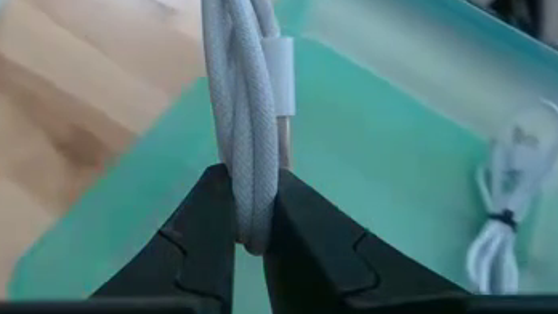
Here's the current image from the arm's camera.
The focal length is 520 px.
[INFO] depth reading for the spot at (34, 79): 254 millimetres.
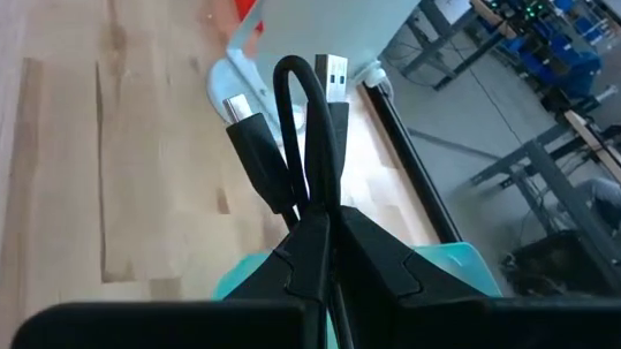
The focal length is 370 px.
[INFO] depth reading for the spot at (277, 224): 302 millimetres.
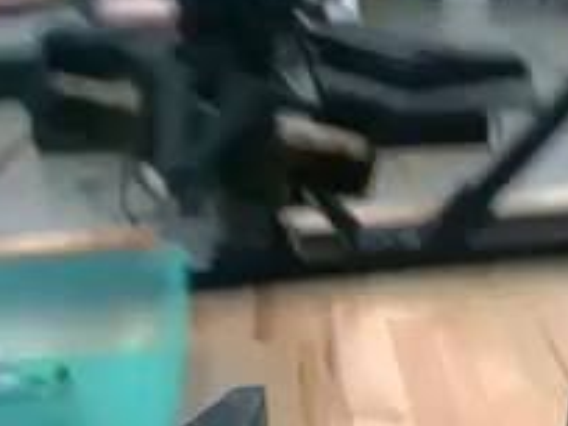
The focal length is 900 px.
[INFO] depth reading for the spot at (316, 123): 495 millimetres.
